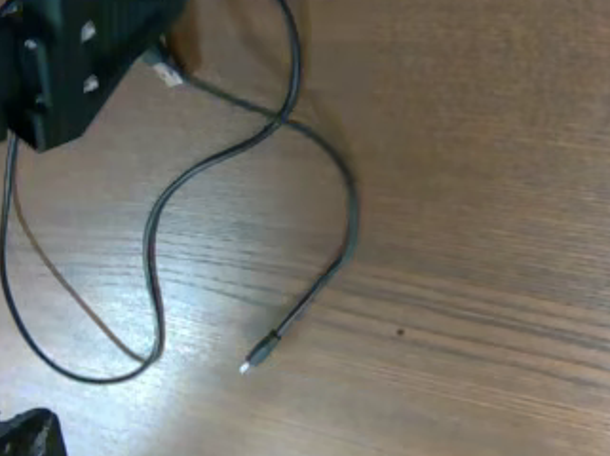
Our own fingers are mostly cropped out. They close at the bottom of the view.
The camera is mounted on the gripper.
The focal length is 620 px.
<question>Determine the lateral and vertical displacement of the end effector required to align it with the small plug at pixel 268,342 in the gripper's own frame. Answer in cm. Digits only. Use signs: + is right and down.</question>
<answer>[-5.3, 12.1]</answer>
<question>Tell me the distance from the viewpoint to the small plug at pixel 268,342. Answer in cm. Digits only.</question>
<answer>32.2</answer>
